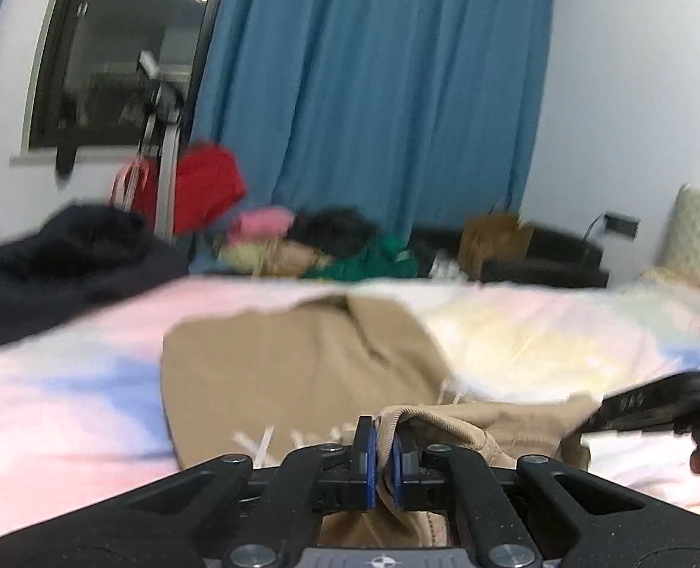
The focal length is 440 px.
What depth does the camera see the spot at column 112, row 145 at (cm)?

152.2 cm

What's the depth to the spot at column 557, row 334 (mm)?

728 mm

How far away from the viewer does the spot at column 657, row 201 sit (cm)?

145.0 cm

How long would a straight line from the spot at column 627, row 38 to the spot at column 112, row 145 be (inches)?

89.9 in

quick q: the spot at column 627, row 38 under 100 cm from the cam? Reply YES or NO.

NO

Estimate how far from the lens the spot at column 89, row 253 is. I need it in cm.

49.3 cm

